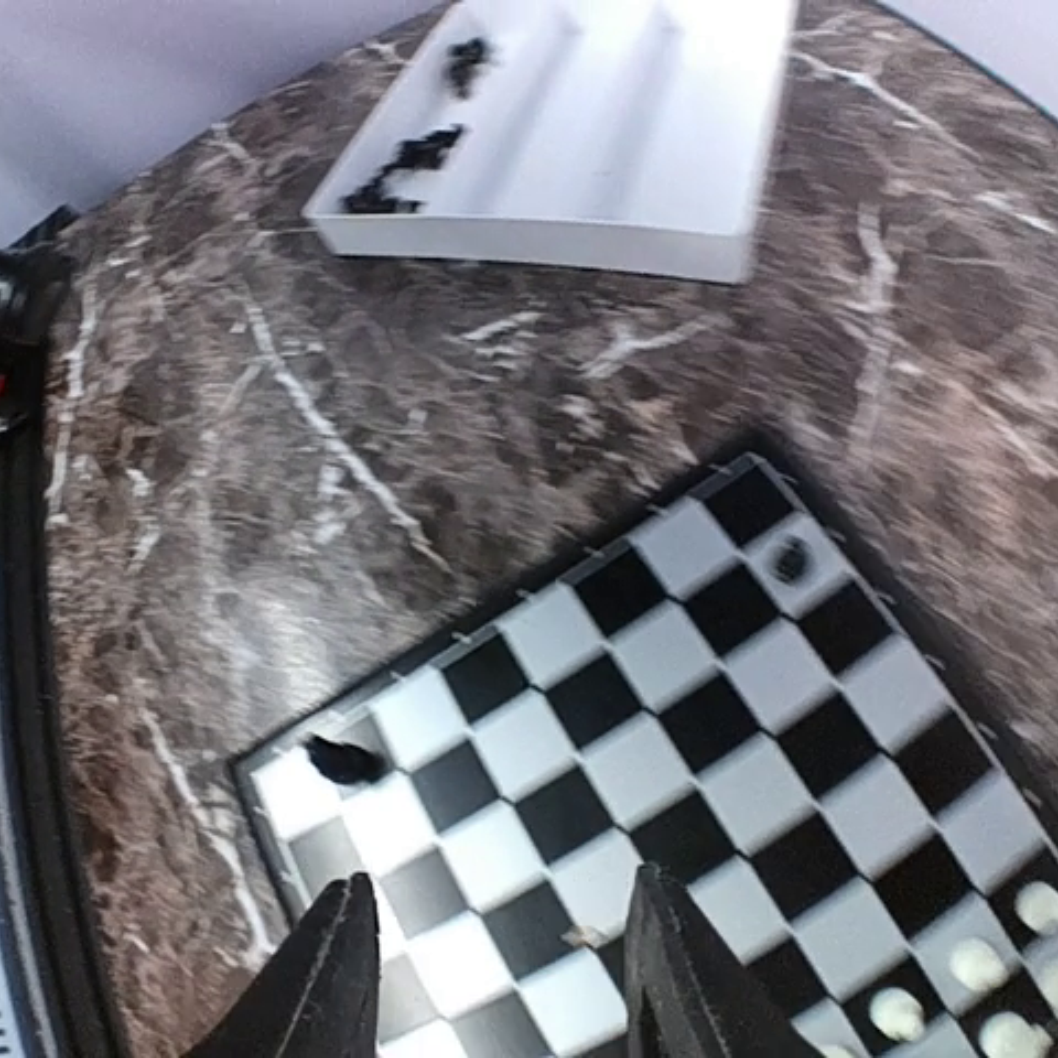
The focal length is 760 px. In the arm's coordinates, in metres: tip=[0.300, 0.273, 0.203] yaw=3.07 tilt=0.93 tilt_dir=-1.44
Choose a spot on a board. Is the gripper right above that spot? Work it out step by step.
Board: pixel (719, 704)
Spot straight below the gripper: (640, 885)
Error right in the picture ≈ 0.033 m
Error up in the picture ≈ 0.065 m
Picture right, in the arm's axes = (cos(yaw), sin(yaw)) = (cos(3.07), sin(3.07)) = (-0.997, 0.072)
Picture up, in the arm's axes = (-sin(yaw), cos(yaw)) = (-0.072, -0.997)
Move = error right × picture right + error up × picture up = 0.033 × (-0.997, 0.072) + 0.065 × (-0.072, -0.997) = (-0.038, -0.062) m
Goal = tip + move = (0.300, 0.273) + (-0.038, -0.062) = (0.262, 0.211) m
Distance to move = √((-0.038)² + (-0.062)²) = 0.073 m
Lined up (within 0.02 m)? 0.073 ≥ 0.02, so no
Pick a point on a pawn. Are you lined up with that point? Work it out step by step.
Pawn: pixel (347, 765)
Spot straight below the gripper: (640, 885)
Error right in the picture ≈ -0.111 m
Error up in the picture ≈ 0.047 m
Picture right, in the arm's axes = (cos(yaw), sin(yaw)) = (cos(3.07), sin(3.07)) = (-0.997, 0.072)
Picture up, in the arm's axes = (-sin(yaw), cos(yaw)) = (-0.072, -0.997)
Move = error right × picture right + error up × picture up = -0.111 × (-0.997, 0.072) + 0.047 × (-0.072, -0.997) = (0.107, -0.055) m
Goal = tip + move = (0.300, 0.273) + (0.107, -0.055) = (0.407, 0.218) m
Distance to move = √(0.107² + (-0.055)²) = 0.120 m
Lined up (within 0.02 m)? 0.120 ≥ 0.02, so no
